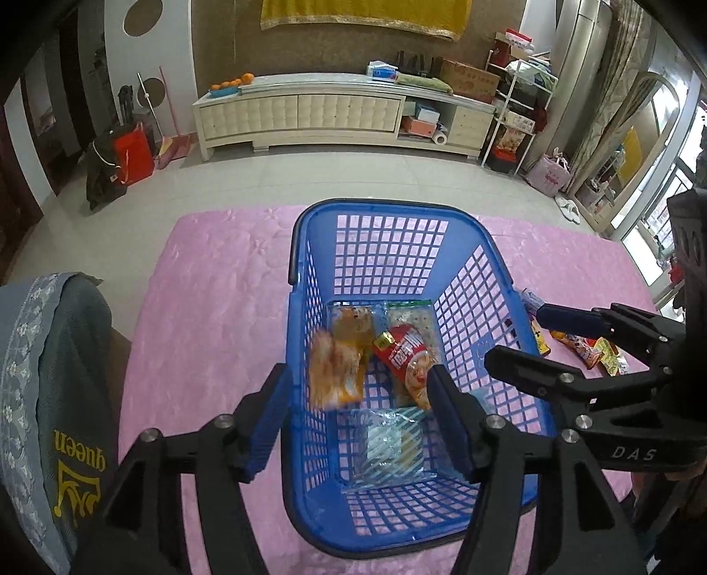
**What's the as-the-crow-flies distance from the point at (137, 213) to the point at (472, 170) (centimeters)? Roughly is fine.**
About 192 cm.

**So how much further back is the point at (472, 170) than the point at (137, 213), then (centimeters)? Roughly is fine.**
About 44 cm.

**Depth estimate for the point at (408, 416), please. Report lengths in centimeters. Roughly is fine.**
About 22 cm.

